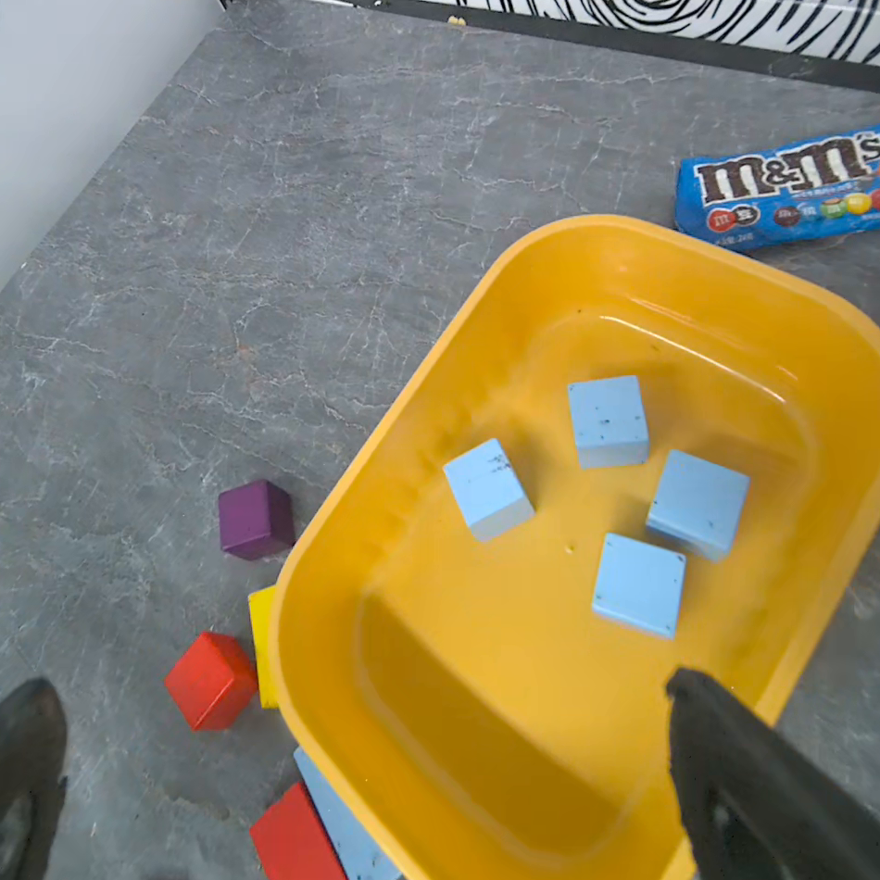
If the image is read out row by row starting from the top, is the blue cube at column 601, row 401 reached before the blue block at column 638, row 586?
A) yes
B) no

A) yes

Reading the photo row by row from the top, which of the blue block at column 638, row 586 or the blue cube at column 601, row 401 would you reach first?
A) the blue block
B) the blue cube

B) the blue cube

